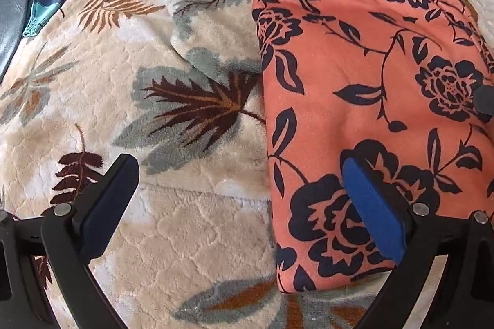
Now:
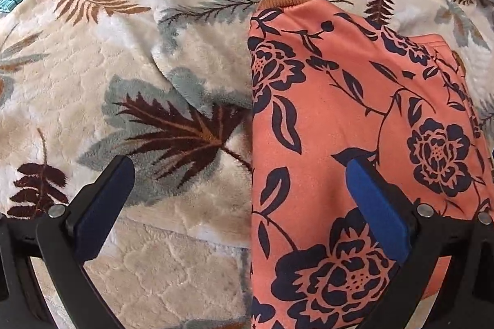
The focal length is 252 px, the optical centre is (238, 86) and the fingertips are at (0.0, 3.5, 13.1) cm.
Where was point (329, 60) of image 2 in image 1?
[326, 15]
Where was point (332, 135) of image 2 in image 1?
[333, 76]
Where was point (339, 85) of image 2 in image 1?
[335, 32]
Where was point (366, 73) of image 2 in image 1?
[364, 22]
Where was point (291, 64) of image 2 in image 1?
[289, 22]
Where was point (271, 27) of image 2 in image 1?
out of view
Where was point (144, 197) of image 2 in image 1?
[172, 162]
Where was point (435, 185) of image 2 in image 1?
[458, 114]
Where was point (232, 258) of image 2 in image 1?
[258, 212]
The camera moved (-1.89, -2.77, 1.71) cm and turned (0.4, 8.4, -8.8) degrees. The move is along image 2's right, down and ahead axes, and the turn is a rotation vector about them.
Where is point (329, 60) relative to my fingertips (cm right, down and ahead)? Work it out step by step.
In image 1: (326, 15)
Lens distortion: too large to triangulate
Estimated depth ≈ 18.7 cm
Right of the camera ≈ 7.1 cm
Down from the camera ≈ -2.0 cm
Offset = (right, down, depth) - fingertips = (7.1, -2.0, 18.7) - (0.0, 3.5, 13.1) = (7.1, -5.5, 5.6) cm
If I closed now, would that point be between the fingertips? no
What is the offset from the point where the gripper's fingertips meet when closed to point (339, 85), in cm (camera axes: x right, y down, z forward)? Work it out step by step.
In image 1: (335, 32)
Lens distortion: small
Corrected for the turn = (335, 32) rotated by (-0.4, -8.4, 8.8) degrees = (301, 48)
Parallax in x = 301 - 339 = -38 px
Pixels from centre = 301 - 238 = 63 px
Depth = (focal length · move right - pixels from centre · move ahead) / parallax = (252 · (-1.89) - 63 · 1.71) / (-38) = (-476.28 - 107.73) / (-38) = -584.01 / (-38) = 15.4 cm
Right of the camera ≈ 6.5 cm
Down from the camera ≈ -0.1 cm
Offset = (right, down, depth) - fingertips = (6.5, -0.1, 15.4) - (0.0, 3.5, 13.1) = (6.5, -3.6, 2.3) cm
If I closed now, would that point be between the fingertips? no
